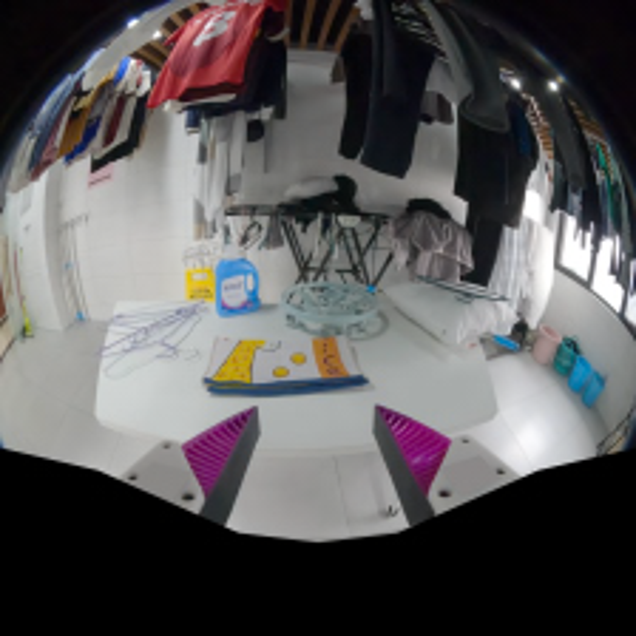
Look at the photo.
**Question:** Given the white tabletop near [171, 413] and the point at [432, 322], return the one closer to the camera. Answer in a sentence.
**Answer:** Of the point at [432, 322] and the white tabletop near [171, 413], the one nearer the lens is the white tabletop near [171, 413].

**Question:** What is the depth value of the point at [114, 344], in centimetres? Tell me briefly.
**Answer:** The point at [114, 344] sits 55.2 centimetres from the camera.

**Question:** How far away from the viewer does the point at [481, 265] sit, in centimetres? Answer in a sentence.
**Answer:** The point at [481, 265] appears at a camera distance of 138.7 centimetres.

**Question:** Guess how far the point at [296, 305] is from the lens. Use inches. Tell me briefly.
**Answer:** The depth of the point at [296, 305] is 33.3 inches.

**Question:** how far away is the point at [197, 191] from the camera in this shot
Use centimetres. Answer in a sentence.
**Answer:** The point at [197, 191] has a depth from the camera of 101.7 centimetres.

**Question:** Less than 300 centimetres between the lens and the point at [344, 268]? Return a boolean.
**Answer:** True

